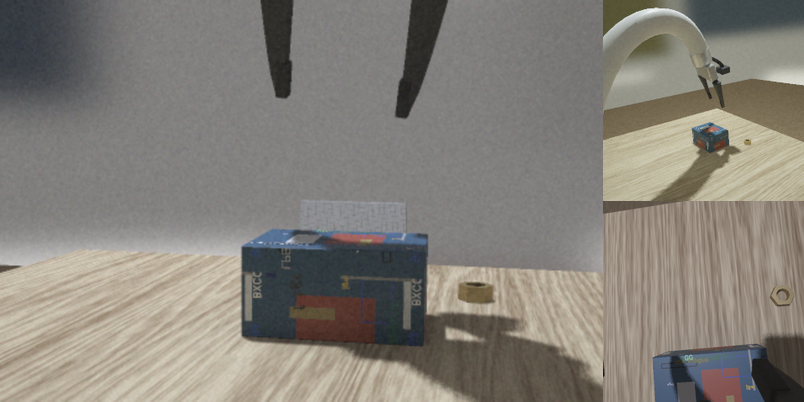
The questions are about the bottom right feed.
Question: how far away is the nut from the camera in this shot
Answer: approximately 26.7 cm

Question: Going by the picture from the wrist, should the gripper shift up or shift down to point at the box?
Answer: down

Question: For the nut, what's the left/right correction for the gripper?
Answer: 13.6 cm right

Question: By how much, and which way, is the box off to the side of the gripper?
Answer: 2.9 cm right

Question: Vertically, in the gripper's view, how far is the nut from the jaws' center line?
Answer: 2.4 cm up

